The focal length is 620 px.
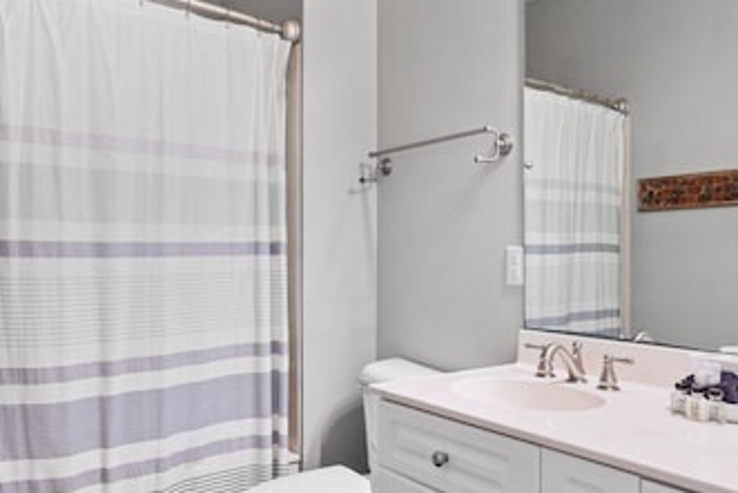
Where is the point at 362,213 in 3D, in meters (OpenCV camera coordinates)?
(-0.02, -0.13, 2.45)

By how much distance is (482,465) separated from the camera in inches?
49.3

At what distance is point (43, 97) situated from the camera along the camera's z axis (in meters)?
1.88

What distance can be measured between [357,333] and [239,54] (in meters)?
1.11

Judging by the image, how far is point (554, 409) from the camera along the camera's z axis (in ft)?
5.14

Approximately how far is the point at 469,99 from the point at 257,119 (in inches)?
29.8

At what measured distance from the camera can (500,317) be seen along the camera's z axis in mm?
1950

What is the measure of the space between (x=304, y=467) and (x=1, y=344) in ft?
3.56

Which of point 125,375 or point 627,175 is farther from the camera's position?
point 125,375

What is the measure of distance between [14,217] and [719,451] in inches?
72.4

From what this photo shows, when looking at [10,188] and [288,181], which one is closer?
[10,188]

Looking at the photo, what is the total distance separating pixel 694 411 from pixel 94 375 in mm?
1655

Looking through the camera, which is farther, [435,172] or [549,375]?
[435,172]

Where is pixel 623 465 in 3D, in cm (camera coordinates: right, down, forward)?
(41, 35, 98)

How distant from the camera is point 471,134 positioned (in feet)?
6.62

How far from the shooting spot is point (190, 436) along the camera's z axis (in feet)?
6.86

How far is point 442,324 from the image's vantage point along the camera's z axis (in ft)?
7.08

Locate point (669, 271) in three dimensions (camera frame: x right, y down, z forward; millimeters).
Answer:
(753, 62, 1513)

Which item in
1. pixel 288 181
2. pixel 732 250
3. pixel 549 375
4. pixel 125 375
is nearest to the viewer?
pixel 732 250

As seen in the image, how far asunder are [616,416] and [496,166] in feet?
3.07

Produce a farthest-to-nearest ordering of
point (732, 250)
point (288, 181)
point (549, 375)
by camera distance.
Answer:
point (288, 181) > point (549, 375) > point (732, 250)

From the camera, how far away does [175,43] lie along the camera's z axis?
2.10 meters

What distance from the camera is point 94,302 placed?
1.93 metres
